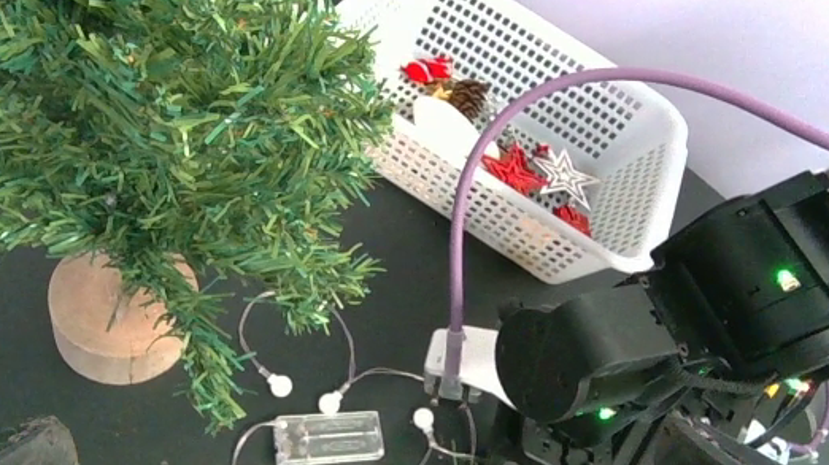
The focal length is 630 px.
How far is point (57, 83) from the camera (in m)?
0.223
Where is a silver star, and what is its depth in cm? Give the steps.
Pixel: (562, 176)
Endpoints: (537, 165), (590, 184)
Size in pixels = √((590 - 537)² + (184 - 165)²) = 56 px
Real size ≈ 6.3 cm
Distance from the camera = focal length × real size / size in pixels = 630 × 6.3 / 56 = 70.9 cm
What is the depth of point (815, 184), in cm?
28.5
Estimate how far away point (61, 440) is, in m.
0.091
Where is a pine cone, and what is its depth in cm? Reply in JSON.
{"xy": [467, 97], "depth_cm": 67.7}
